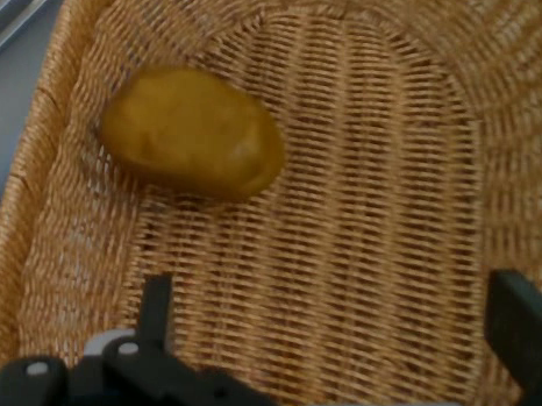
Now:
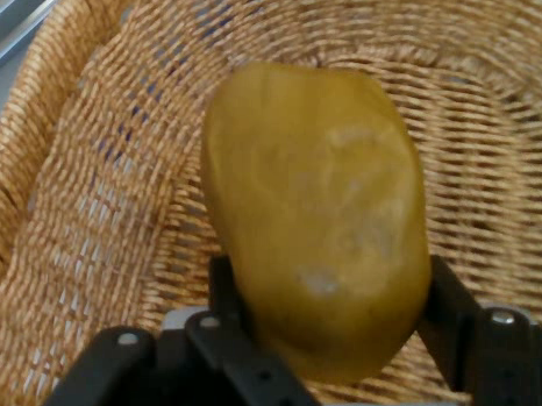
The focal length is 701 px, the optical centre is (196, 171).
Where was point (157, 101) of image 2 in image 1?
[146, 49]
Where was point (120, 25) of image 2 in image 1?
out of view
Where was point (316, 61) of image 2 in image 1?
[259, 17]
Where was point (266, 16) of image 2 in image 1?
out of view
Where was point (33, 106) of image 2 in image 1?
[65, 47]
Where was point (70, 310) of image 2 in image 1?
[94, 192]
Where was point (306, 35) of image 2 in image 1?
out of view
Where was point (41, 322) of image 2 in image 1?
[76, 197]
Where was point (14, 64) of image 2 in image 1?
[25, 38]
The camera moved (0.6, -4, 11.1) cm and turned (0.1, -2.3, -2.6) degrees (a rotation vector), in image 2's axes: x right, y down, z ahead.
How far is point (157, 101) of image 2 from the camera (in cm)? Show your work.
In image 1: (146, 49)
Lens distortion: small
With the camera's turn undone = (146, 49) rotated by (-0.1, 2.3, 2.6) degrees = (180, 49)
Disparity in y = 49 − 101 = -52 px
Pixels from centre = 49 − 171 = -122 px
Depth = (focal length × move down − pixels from centre × move ahead) ÷ disparity = (701 × (-4) − (-122) × 11.1) ÷ (-52) = (-2804 − (-1354.2)) ÷ (-52) = -1449.8 ÷ (-52) = 27.9 cm
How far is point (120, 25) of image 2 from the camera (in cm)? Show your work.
In image 1: out of view, so can't triangulate
Depth ≈ 25.5 cm
